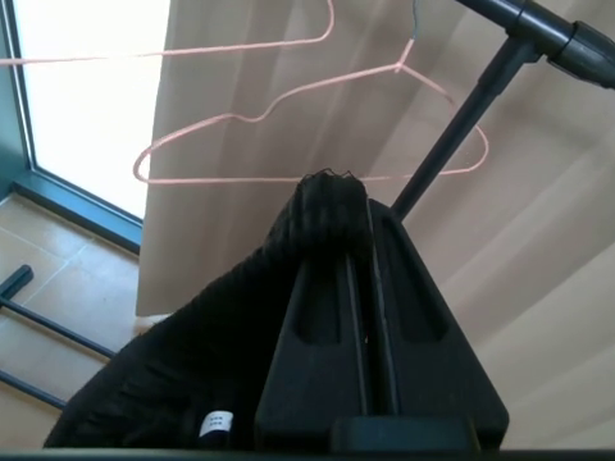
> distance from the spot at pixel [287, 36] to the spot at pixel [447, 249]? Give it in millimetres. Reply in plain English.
Around 421 millimeters.
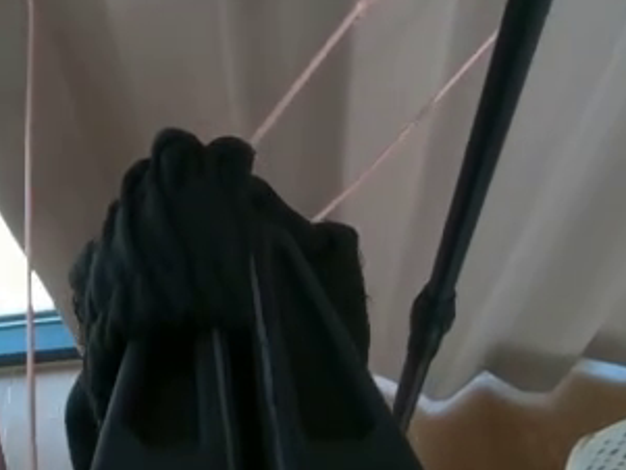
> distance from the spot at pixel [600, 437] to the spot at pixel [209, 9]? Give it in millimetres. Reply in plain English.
Around 929 millimeters.
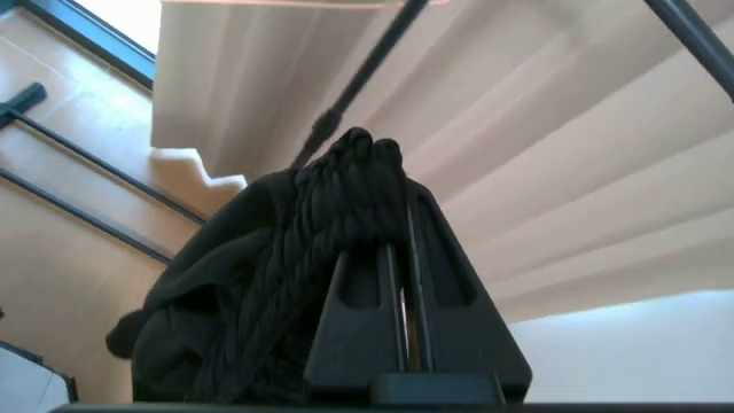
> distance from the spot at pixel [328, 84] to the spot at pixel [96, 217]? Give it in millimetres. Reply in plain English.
Around 787 millimeters.
